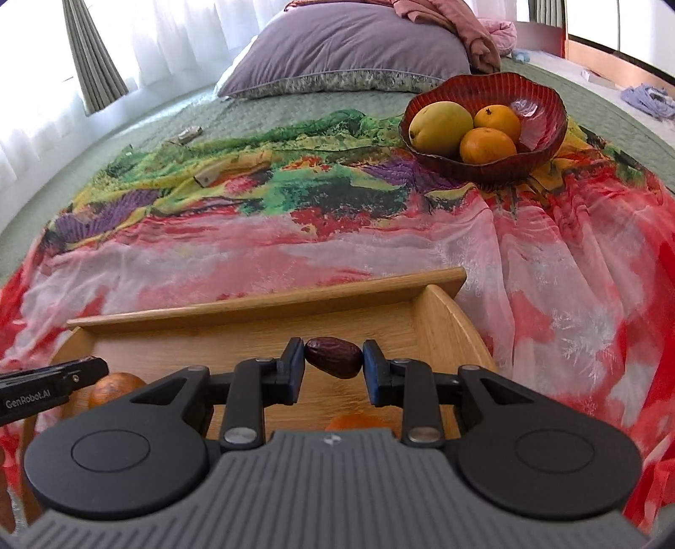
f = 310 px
depth at the surface at x=167, y=214 = 371 millimetres.
the surface at x=387, y=344/the surface at x=358, y=108 farther from lens = The surface at x=358, y=108.
Distance (the surface at x=142, y=230, the surface at x=397, y=419) = 358 millimetres.
farthest of the surface at x=102, y=272 and the surface at x=397, y=419 = The surface at x=102, y=272.
the surface at x=142, y=230 observed depth = 344 millimetres.
